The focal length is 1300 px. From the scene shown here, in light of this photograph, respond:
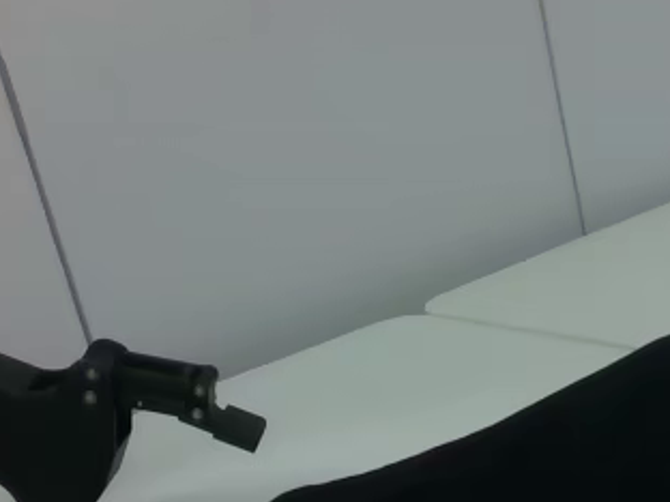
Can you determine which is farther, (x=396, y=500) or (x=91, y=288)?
(x=91, y=288)

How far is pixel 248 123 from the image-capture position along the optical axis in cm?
90.7

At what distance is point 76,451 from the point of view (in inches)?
20.28

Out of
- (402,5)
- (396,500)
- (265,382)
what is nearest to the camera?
(396,500)

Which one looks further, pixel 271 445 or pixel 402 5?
pixel 402 5

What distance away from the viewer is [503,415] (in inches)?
25.56

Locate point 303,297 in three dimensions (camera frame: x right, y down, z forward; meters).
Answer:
(-0.022, 0.033, 0.937)

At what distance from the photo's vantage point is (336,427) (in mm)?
693

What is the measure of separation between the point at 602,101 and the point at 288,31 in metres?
0.27

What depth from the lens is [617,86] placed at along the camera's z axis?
1021mm

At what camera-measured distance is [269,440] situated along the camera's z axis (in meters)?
0.70

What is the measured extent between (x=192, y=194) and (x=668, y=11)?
41.3cm

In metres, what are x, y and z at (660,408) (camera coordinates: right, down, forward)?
(0.150, 0.073, 0.592)

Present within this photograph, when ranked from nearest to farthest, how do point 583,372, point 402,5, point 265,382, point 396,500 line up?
point 396,500, point 583,372, point 265,382, point 402,5

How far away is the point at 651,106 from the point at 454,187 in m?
0.19

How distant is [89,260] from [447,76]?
0.964ft

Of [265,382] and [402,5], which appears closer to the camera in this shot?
[265,382]

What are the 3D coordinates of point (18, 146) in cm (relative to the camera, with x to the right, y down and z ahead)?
(-20.1, -6.6, 84.9)

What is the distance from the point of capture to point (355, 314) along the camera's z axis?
0.95m

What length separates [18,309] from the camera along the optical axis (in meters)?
0.86

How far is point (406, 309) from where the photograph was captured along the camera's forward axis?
971 millimetres

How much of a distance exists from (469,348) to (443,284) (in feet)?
0.67

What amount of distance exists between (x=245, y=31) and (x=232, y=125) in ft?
0.21
